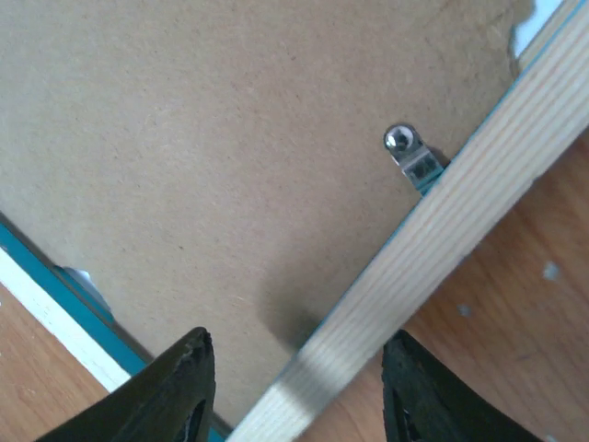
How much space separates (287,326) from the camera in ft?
0.392

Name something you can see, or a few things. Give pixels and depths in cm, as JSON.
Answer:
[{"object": "backing board", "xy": [212, 157], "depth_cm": 11.8}]

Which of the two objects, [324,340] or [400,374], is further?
[324,340]

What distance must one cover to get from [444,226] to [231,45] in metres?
0.080

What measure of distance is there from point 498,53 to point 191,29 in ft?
0.286

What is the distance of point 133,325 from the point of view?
146mm

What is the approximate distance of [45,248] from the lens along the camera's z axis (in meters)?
0.158

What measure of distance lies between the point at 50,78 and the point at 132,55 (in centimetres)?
4.2

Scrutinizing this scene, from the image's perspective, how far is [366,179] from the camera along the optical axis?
3.96 inches

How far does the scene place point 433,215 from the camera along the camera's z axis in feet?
0.282

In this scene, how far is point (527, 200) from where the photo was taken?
0.087 m

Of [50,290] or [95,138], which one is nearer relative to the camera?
[95,138]

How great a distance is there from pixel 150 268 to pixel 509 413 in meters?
0.126

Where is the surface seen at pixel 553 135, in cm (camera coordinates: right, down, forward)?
(5.5, -1.8, 7.5)

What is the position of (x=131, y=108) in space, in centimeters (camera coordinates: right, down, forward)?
(-5.7, -3.9, 12.6)

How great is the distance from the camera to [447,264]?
0.284ft

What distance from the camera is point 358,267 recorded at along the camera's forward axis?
0.107 metres
